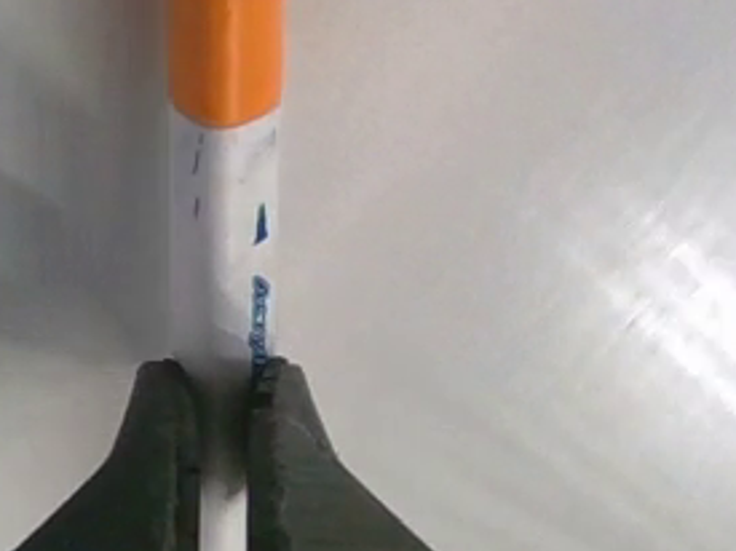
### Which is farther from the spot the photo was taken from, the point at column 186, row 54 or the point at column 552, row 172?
point at column 552, row 172

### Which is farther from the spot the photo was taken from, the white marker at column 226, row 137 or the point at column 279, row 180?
point at column 279, row 180

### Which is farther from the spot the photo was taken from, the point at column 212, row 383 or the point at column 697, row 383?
point at column 697, row 383

